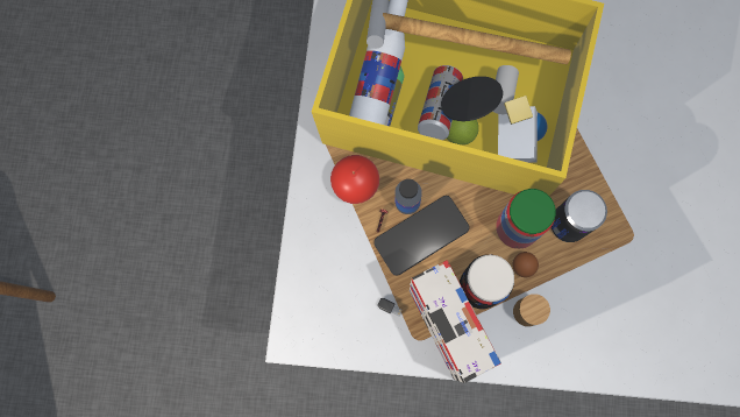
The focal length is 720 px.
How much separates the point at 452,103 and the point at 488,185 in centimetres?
16.7

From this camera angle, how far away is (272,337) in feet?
3.965

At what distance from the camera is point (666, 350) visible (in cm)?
117.9

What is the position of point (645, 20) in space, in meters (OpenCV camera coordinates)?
(0.510, -0.348, 1.298)

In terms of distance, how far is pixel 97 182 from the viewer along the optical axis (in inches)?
75.04

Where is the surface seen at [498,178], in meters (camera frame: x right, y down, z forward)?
(0.212, -0.049, 1.174)

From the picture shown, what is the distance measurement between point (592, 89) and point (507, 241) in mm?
332

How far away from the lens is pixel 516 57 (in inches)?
50.75

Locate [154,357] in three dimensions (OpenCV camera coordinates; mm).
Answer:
(-527, 362, 1810)

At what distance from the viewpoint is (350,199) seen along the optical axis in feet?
3.924

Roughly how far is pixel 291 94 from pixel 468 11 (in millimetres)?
779

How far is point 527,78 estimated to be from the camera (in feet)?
4.199

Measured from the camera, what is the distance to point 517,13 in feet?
3.997

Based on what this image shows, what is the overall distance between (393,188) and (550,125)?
0.301 m

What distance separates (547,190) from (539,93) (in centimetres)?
21.0

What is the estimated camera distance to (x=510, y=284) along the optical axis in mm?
1077

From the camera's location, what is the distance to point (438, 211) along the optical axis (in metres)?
1.232
